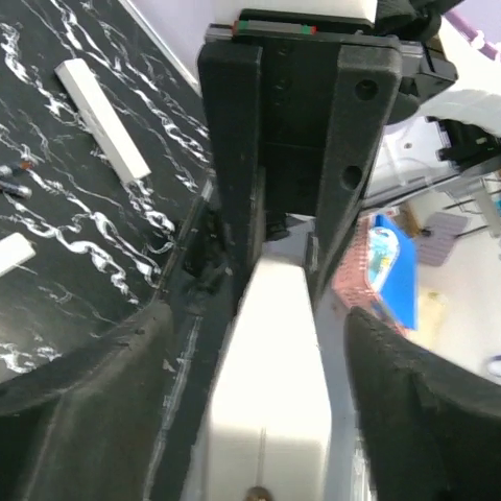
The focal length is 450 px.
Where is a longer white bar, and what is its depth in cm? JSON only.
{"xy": [112, 136], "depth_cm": 53.6}
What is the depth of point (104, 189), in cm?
53.2
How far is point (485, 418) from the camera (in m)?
0.052
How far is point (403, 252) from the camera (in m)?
1.027
